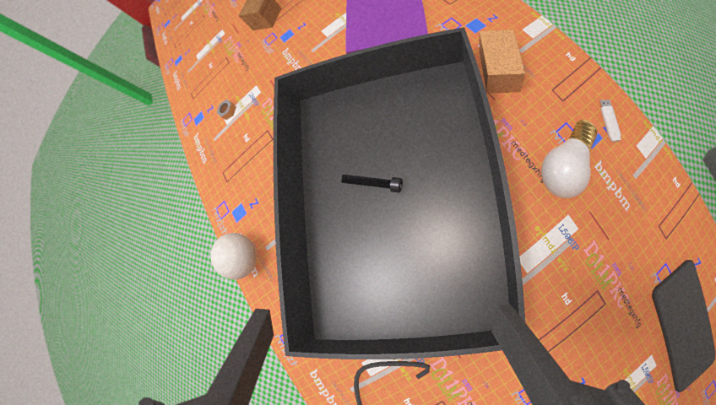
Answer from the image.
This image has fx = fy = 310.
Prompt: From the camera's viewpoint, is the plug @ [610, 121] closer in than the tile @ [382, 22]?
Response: yes

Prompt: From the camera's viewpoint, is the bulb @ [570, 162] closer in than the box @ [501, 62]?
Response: yes

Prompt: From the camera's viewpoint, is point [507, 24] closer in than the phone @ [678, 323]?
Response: no

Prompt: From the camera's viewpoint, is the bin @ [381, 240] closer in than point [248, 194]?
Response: yes

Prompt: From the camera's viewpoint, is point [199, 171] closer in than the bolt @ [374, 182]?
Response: no

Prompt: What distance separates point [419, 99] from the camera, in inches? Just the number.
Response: 13.3

